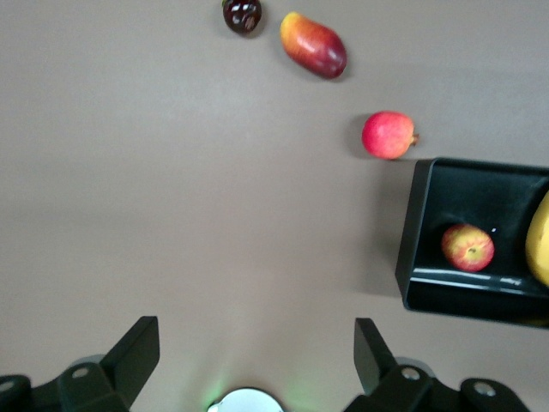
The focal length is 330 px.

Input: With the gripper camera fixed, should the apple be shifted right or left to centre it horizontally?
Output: Left.
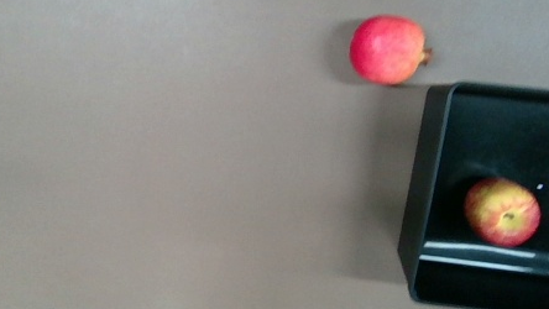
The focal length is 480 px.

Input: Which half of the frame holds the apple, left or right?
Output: Right.
